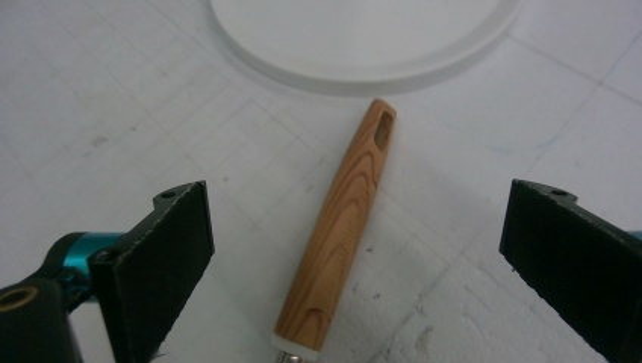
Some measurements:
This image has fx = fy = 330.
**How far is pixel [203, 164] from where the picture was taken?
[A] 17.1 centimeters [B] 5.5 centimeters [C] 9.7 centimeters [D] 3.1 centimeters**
A

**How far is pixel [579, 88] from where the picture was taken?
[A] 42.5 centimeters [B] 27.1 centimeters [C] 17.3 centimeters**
C

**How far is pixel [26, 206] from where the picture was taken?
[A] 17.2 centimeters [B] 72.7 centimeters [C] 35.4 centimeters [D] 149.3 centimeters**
A

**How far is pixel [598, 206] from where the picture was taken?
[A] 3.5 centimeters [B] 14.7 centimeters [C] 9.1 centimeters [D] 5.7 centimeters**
B

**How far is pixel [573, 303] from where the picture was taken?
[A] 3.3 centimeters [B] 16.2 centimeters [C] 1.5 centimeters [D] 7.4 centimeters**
D

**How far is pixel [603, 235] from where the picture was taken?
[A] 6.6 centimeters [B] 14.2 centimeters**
A

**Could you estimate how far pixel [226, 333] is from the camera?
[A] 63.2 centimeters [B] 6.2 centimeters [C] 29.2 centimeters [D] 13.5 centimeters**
D

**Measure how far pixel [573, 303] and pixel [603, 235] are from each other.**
1.8 centimeters.

